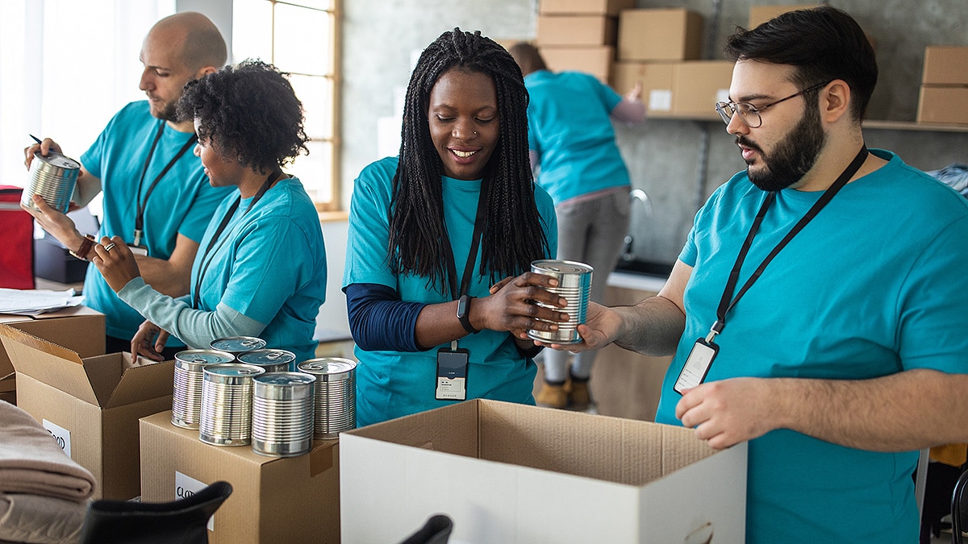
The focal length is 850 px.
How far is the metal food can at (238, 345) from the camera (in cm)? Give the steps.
Edge pixels: (210, 347), (266, 343)
Physical size ≈ 9.5 cm
Size in the image = √((266 - 210)² + (347 - 343)²) = 56 px
Distance = focal length · physical size / size in the image = 850 · 9.5 / 56 = 144.2 cm
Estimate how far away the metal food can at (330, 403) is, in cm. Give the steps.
Edge pixels: (325, 357), (325, 439)
Physical size ≈ 12.7 cm
Size in the image = 439 - 357 = 82 px
Distance = focal length · physical size / size in the image = 850 · 12.7 / 82 = 131.6 cm
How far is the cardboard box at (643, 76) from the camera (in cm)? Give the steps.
Edge pixels: (612, 85), (673, 85)
Physical size ≈ 34.8 cm
Size in the image = 673 - 612 = 61 px
Distance = focal length · physical size / size in the image = 850 · 34.8 / 61 = 484.9 cm
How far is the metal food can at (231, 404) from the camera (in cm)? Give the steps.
Edge pixels: (232, 363), (232, 446)
Physical size ≈ 12.3 cm
Size in the image = 446 - 363 = 83 px
Distance = focal length · physical size / size in the image = 850 · 12.3 / 83 = 126.0 cm
